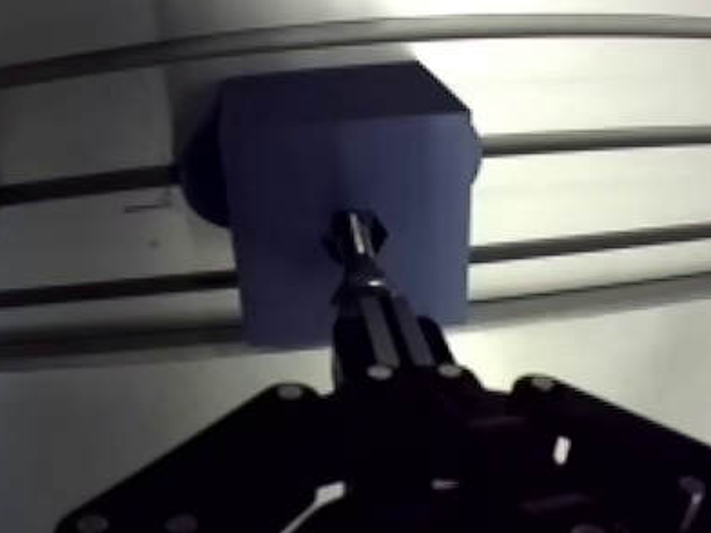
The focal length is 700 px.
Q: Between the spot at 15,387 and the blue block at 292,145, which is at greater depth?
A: the spot at 15,387
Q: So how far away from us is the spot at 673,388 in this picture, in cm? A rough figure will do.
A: about 35 centimeters
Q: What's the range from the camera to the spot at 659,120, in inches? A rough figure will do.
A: about 11 inches
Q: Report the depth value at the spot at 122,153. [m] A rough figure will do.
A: about 0.26 meters
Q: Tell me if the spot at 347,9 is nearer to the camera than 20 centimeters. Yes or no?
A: no
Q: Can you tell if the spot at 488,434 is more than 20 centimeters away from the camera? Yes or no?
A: no
